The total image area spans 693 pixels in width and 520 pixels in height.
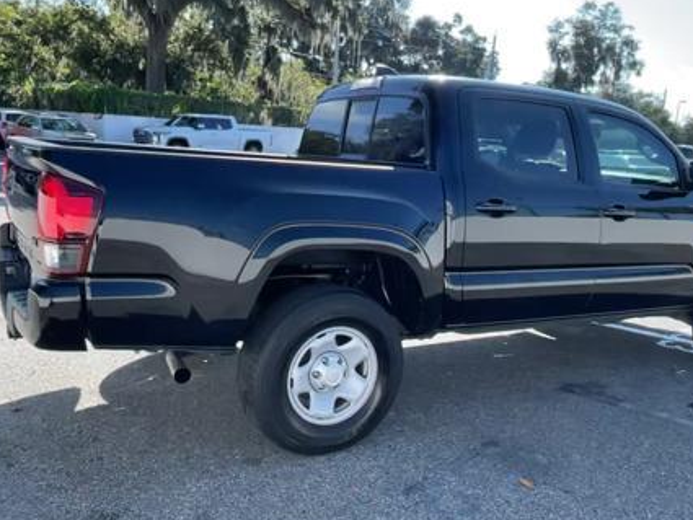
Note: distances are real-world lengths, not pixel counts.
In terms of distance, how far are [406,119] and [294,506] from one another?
221cm

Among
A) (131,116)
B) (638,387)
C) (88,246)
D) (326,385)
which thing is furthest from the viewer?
(131,116)

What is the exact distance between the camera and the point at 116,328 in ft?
10.3

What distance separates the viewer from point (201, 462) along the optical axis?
136 inches

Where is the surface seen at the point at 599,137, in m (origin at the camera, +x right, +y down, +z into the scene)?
(1.63, -0.79, 4.49)

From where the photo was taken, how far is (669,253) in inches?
188

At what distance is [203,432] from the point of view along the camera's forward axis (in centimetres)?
378

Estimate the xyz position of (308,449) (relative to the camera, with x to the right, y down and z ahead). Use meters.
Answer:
(-0.18, 0.94, 3.52)

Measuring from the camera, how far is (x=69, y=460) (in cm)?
341

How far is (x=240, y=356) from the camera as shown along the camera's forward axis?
343 cm

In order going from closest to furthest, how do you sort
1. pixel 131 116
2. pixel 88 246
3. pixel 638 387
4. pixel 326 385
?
pixel 88 246 → pixel 326 385 → pixel 638 387 → pixel 131 116

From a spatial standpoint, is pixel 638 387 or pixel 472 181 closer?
pixel 472 181

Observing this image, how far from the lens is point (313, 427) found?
353 centimetres

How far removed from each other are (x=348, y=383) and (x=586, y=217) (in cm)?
184

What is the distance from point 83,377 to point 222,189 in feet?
6.68

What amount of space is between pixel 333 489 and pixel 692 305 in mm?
3253

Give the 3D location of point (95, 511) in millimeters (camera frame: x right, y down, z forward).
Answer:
(-1038, 1040, 2981)

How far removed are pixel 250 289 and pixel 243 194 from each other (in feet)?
1.45

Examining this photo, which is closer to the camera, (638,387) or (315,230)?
(315,230)

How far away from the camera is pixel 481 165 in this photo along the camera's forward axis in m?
3.89

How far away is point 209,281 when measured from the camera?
321 centimetres

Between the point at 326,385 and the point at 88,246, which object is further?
the point at 326,385

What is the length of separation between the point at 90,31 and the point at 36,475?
34430 millimetres
